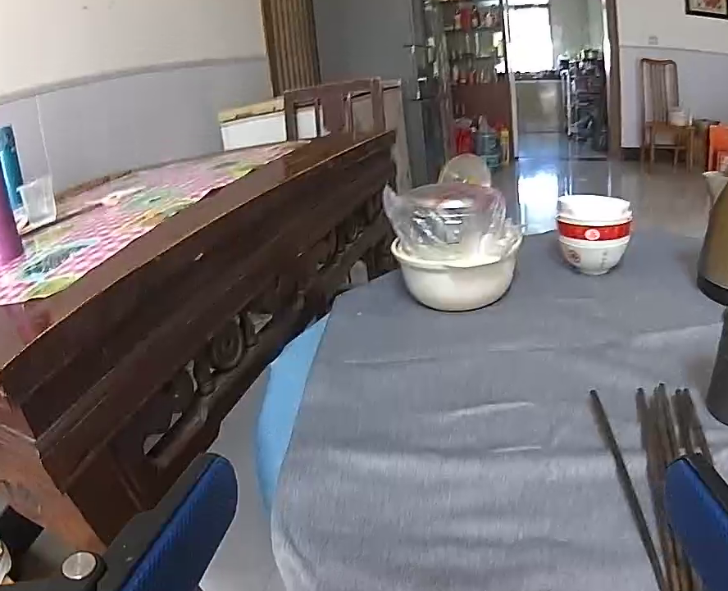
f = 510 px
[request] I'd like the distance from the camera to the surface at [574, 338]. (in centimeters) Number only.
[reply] 58.0
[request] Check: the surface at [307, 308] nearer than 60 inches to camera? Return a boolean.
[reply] true
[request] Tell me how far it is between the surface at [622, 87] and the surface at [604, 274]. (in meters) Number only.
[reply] 4.271
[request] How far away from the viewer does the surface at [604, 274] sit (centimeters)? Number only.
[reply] 73.0
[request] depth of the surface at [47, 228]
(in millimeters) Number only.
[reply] 751
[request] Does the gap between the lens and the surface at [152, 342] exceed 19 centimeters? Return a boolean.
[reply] true
